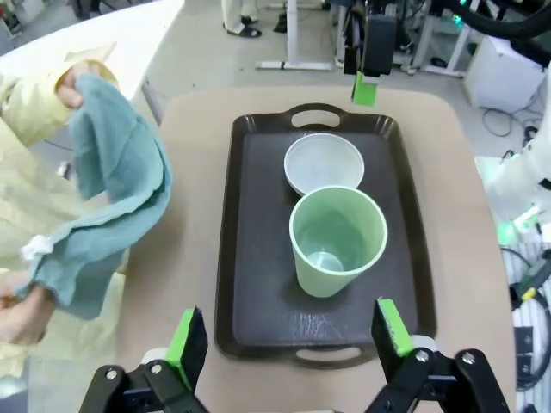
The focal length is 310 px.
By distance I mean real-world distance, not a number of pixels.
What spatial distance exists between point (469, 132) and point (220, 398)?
2050 mm

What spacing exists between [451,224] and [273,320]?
315 millimetres

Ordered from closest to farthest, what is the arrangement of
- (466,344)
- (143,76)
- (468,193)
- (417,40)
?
(466,344), (468,193), (143,76), (417,40)

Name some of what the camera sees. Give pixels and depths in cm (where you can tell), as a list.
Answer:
- sage green cup (337, 240): 38.0 cm
- white bowl (325, 161): 48.1 cm
- teal cloth mat (111, 193)

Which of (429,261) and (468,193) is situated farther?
(468,193)

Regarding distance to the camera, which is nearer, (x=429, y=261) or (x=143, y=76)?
(x=429, y=261)

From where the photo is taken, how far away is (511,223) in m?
0.582

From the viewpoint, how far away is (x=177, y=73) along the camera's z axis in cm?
204.2

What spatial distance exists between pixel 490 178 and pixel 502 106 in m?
1.738

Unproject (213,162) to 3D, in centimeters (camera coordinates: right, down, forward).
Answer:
(-10.4, -8.3, 51.4)

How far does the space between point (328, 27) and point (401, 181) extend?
7.569 feet

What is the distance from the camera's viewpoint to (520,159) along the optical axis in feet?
1.690

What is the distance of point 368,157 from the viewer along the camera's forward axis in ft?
1.660

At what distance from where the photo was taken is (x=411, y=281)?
0.407 metres

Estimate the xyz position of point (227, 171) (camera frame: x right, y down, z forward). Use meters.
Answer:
(-0.071, -0.061, 0.468)

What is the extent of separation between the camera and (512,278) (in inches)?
21.29

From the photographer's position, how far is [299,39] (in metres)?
2.166

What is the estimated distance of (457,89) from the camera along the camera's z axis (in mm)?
1899
